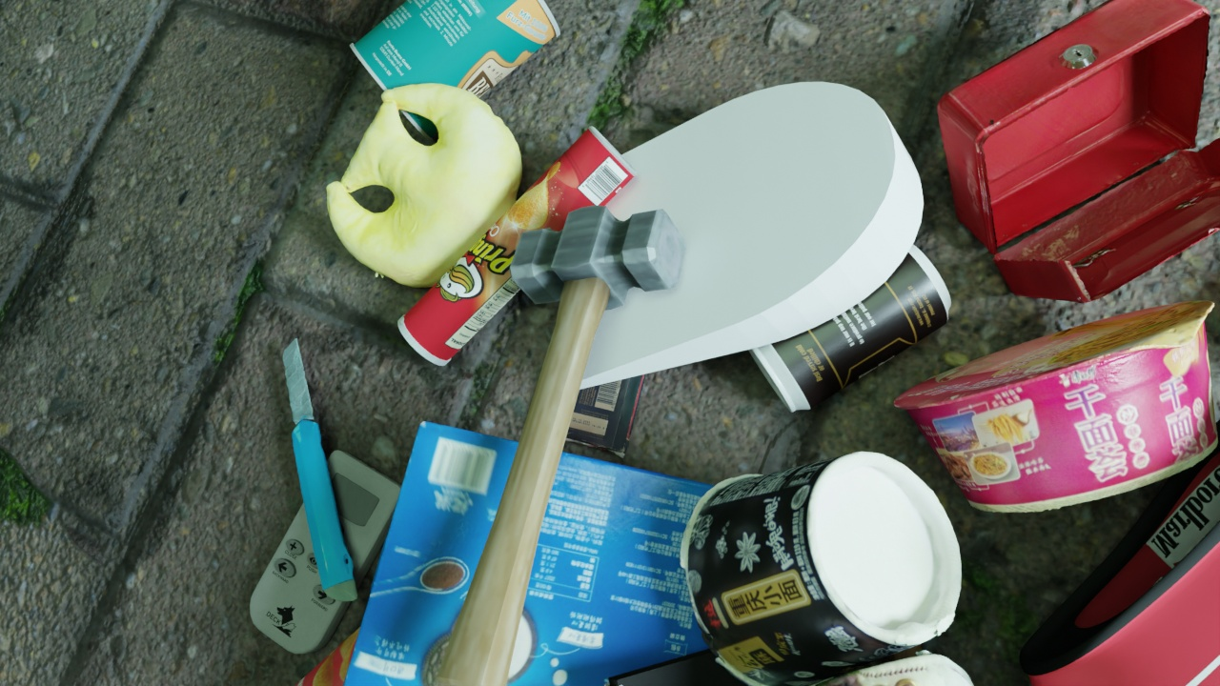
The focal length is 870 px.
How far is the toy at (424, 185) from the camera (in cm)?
70.9
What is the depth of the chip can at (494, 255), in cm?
67.9
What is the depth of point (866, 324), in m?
0.569
